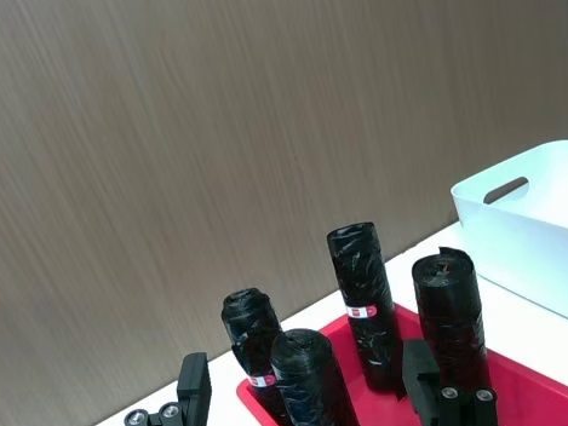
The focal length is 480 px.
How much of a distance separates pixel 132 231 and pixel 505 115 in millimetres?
599

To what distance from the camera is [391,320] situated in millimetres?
444

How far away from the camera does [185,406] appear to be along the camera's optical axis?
0.16 meters

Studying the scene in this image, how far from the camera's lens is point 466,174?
747mm

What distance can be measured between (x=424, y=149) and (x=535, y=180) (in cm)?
15.5

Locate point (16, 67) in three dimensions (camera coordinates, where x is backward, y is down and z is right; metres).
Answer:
(-0.451, -0.140, -0.256)

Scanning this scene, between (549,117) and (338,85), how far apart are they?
432 millimetres

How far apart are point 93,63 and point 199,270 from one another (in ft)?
0.84

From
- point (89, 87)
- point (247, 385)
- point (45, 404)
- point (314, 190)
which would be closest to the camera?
point (247, 385)

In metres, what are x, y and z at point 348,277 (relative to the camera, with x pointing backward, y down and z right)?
(-0.427, 0.058, 0.057)

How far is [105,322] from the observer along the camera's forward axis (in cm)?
53.7

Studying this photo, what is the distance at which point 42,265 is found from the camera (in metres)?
0.50

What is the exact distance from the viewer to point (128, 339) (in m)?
0.55

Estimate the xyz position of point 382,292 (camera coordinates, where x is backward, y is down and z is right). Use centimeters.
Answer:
(-43.7, 7.2, 9.0)

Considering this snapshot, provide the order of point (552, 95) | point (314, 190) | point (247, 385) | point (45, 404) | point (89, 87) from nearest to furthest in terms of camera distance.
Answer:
point (247, 385)
point (89, 87)
point (45, 404)
point (314, 190)
point (552, 95)

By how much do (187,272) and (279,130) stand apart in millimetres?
206

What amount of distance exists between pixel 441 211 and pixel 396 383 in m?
0.36

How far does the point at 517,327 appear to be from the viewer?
49.8 centimetres

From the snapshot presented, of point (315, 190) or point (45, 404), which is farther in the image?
point (315, 190)

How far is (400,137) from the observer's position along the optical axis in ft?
2.21

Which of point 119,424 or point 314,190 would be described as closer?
point 119,424

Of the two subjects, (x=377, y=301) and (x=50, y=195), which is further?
(x=50, y=195)

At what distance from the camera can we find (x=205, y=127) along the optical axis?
0.55 meters
